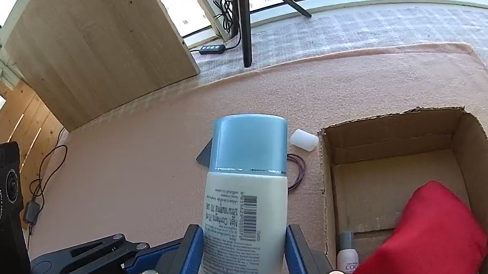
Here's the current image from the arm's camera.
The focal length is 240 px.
<question>If I add a logo on one half, which half makes it overlap the part of the cardboard box at (376, 161), left or right?
(1) right
(2) left</question>
<answer>1</answer>
<question>Compared with the pale blue cap at (248, 143), does the small bottle at (244, 222) have more room between it and the photo's top edge?
(1) no
(2) yes</question>
<answer>2</answer>
